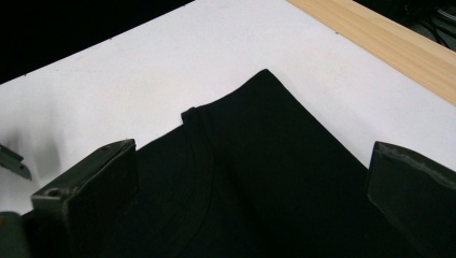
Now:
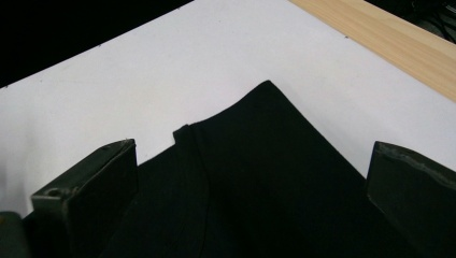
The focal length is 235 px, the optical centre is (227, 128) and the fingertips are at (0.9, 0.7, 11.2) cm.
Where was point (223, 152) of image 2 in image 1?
[226, 130]
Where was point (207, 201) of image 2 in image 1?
[212, 170]
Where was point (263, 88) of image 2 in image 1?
[262, 76]
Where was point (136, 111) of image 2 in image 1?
[146, 96]
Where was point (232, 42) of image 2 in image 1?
[234, 36]
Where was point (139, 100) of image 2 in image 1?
[149, 86]
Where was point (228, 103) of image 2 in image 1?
[230, 89]
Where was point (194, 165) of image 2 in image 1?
[200, 141]
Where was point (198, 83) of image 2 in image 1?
[203, 72]
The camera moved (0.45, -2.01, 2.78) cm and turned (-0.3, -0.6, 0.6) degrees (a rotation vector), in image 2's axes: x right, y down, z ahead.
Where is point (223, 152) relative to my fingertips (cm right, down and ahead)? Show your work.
In image 1: (226, 130)
Lens distortion: small
Corrected for the turn = (226, 130) rotated by (0.3, 0.6, -0.6) degrees = (228, 129)
Parallax in y = 129 - 152 = -23 px
Pixels from centre = 129 - 128 = 1 px
Depth = (focal length · move down - pixels from centre · move ahead) / parallax = (235 · (-2.01) - 1 · 2.78) / (-23) = (-472.35 - 2.78) / (-23) = -475.13 / (-23) = 20.7 cm
Right of the camera = (x - centre x) · depth / focal length = (223 - 227) · 20.7 / 235 = -0.4 cm
Down from the camera = (y - centre y) · depth / focal length = (152 - 128) · 20.7 / 235 = 2.1 cm
From the fingertips = (right, down, depth) - fingertips = (-0.4, 2.1, 20.7) - (0.9, 0.7, 11.2) = (-1.3, 1.4, 9.5) cm
Between the fingers? no
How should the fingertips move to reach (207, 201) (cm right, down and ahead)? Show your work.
In image 1: (212, 170)
Lens distortion: small
Corrected for the turn = (212, 170) rotated by (0.3, 0.6, -0.6) degrees = (215, 169)
Parallax in y = 169 - 201 = -32 px
Pixels from centre = 169 - 128 = 41 px
Depth = (focal length · move down - pixels from centre · move ahead) / parallax = (235 · (-2.01) - 41 · 2.78) / (-32) = (-472.35 - 113.98) / (-32) = -586.33 / (-32) = 18.3 cm
Right of the camera = (x - centre x) · depth / focal length = (207 - 227) · 18.3 / 235 = -1.6 cm
Down from the camera = (y - centre y) · depth / focal length = (201 - 128) · 18.3 / 235 = 5.7 cm
From the fingertips = (right, down, depth) - fingertips = (-1.6, 5.7, 18.3) - (0.9, 0.7, 11.2) = (-2.5, 5.0, 7.1) cm
Between the fingers? no
